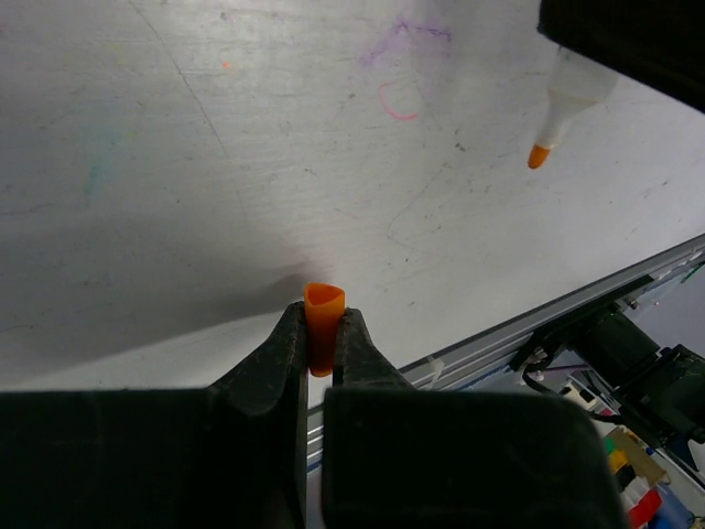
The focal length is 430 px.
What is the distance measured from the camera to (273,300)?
0.148 m

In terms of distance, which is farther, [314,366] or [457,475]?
[314,366]

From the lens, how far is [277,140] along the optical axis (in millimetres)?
103

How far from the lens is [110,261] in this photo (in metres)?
0.103

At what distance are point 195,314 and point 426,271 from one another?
102 millimetres

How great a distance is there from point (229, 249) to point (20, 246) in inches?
1.87

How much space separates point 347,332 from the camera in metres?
0.117

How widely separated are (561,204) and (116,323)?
8.01 inches

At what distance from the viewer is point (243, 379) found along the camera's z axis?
3.33 inches

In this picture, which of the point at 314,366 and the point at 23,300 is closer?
the point at 23,300

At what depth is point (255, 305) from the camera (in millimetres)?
144

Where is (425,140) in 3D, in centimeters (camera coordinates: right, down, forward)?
(2.5, -3.9, 13.0)

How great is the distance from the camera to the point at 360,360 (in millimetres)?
96

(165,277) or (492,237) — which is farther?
(492,237)

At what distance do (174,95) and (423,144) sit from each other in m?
0.074

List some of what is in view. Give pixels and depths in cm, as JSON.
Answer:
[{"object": "pen", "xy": [570, 94], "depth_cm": 8.7}, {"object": "orange cap", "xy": [324, 314], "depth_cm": 13.3}]

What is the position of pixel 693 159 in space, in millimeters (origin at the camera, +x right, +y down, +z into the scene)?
(223, -70, 274)

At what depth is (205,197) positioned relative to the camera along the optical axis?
0.341 ft
